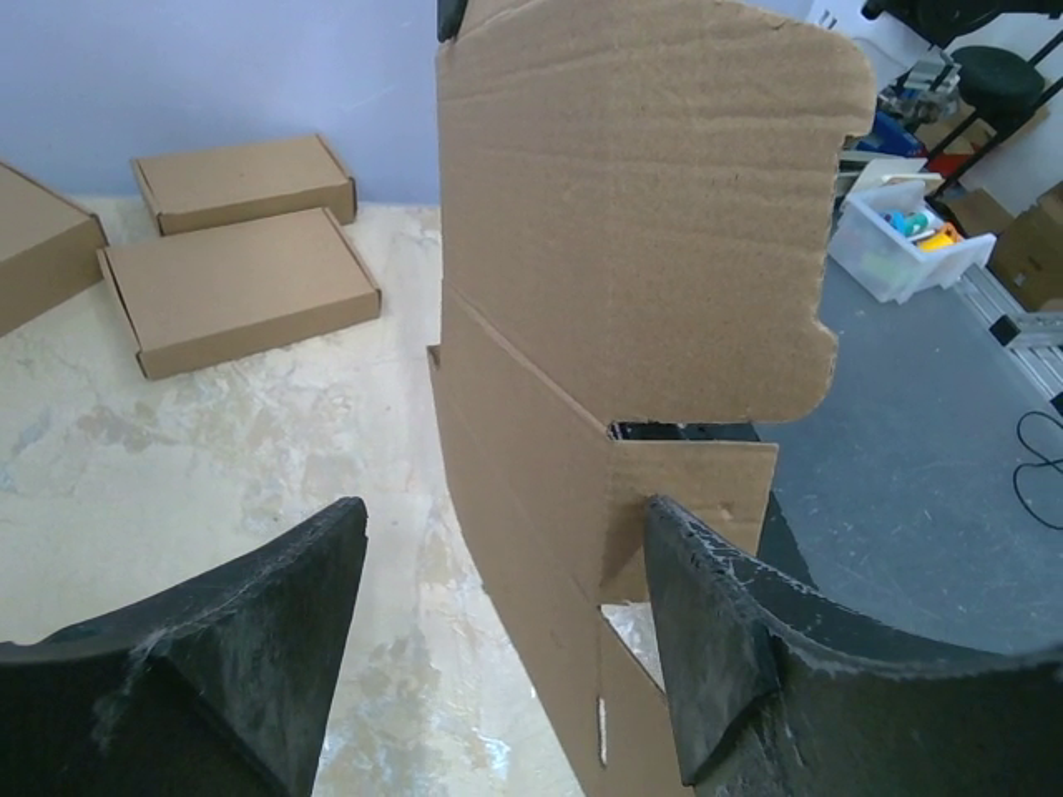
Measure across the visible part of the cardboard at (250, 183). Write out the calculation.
Real size ~ 18.8 cm
Edges: (141, 190), (352, 178)
Size in pixels = sqrt((352 - 141)**2 + (190 - 178)**2) = 211 px
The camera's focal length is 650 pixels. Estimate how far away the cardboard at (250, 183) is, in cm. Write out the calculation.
Depth = focal length * real size / size in pixels = 650 * 18.8 / 211 = 57.9 cm
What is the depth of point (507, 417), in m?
0.215
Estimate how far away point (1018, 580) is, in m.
0.554
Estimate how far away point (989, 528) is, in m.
0.584
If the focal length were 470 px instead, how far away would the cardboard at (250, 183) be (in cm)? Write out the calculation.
Depth = focal length * real size / size in pixels = 470 * 18.8 / 211 = 41.9 cm
